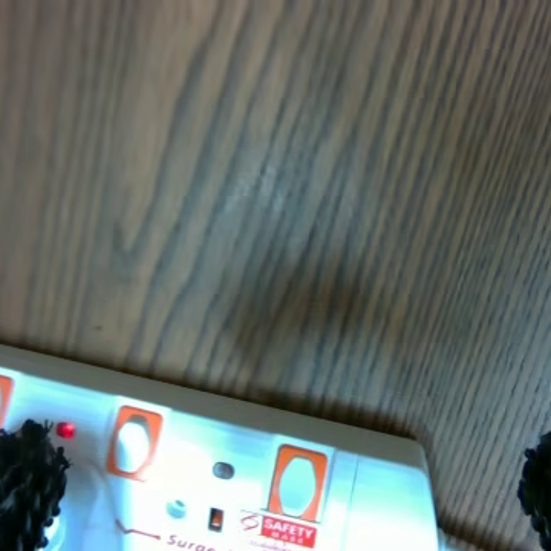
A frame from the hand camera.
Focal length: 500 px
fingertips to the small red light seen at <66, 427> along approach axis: 5.3 centimetres.
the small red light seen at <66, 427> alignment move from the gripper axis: Left by 7.8 centimetres, down by 4.2 centimetres.
